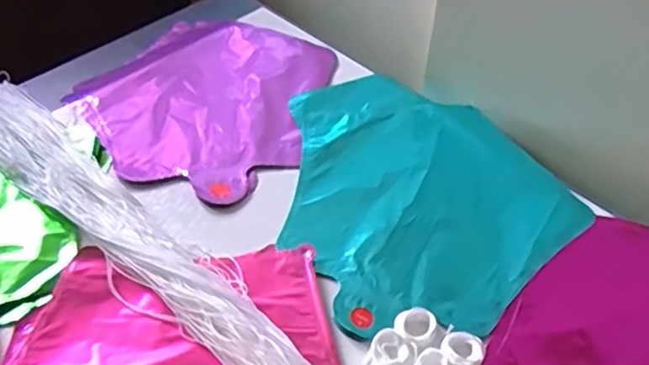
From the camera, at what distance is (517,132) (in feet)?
2.235

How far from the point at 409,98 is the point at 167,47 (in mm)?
262

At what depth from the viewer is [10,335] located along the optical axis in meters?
0.428

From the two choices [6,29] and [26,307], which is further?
[6,29]

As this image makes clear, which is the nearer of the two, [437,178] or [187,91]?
[437,178]

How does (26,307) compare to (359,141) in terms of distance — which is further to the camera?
(359,141)

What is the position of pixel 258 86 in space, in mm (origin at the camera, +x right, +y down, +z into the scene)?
(-63, -91, 619)

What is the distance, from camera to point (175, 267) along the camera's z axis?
1.472 ft

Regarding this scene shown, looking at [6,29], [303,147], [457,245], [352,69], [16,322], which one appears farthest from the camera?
[6,29]

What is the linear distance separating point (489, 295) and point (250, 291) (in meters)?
0.167

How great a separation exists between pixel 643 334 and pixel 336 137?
280 millimetres

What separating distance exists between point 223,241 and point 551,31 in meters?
0.394

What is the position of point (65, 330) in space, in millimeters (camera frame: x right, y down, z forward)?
(-170, 97, 429)

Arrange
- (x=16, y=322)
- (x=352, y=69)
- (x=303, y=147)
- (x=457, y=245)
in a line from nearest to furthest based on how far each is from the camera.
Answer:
(x=16, y=322), (x=457, y=245), (x=303, y=147), (x=352, y=69)

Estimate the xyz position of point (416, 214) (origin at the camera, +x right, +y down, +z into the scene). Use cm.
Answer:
(7.2, 2.5, 50.8)

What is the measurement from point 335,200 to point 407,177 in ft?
0.209

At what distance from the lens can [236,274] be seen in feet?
1.511

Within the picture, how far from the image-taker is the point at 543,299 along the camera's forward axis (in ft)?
1.491

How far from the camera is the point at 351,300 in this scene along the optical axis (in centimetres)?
44.9

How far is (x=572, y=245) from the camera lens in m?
0.488

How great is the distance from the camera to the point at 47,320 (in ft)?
1.417

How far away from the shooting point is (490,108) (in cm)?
66.6

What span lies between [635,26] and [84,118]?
53.7cm
